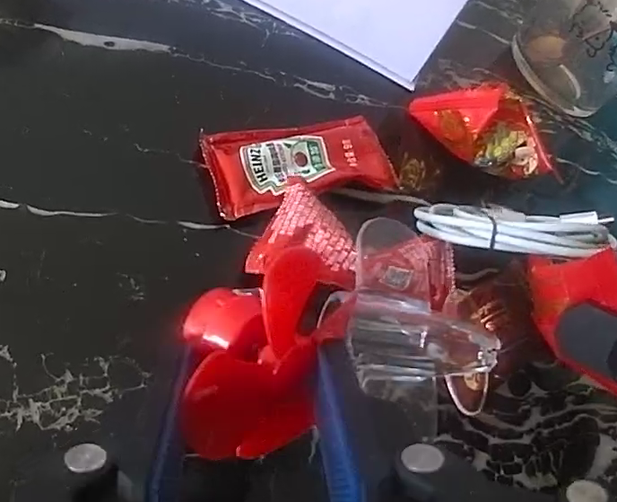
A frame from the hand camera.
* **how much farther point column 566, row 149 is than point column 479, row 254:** 0.071 metres
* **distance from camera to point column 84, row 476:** 0.070 metres
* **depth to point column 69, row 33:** 0.197 metres
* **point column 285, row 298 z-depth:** 0.113 metres
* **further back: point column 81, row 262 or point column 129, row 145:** point column 129, row 145
